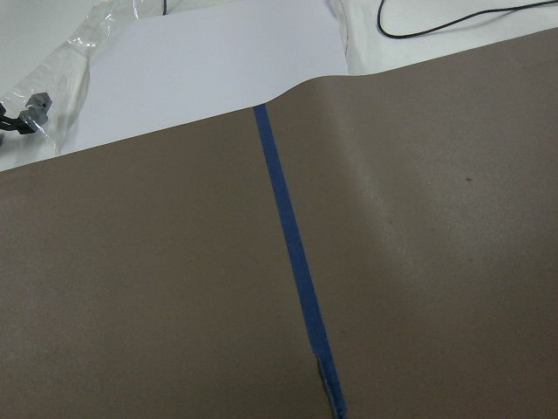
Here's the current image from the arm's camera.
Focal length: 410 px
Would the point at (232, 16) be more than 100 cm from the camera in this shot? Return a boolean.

false

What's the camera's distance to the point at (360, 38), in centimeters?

That's 51.7 cm.

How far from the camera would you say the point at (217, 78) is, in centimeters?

It's 49.8 cm away.

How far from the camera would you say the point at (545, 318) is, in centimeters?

Approximately 21.5 cm.

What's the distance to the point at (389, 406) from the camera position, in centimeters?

I'd estimate 20.6 cm.

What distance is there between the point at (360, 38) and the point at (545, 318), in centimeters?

Roughly 41.1 cm in a straight line.

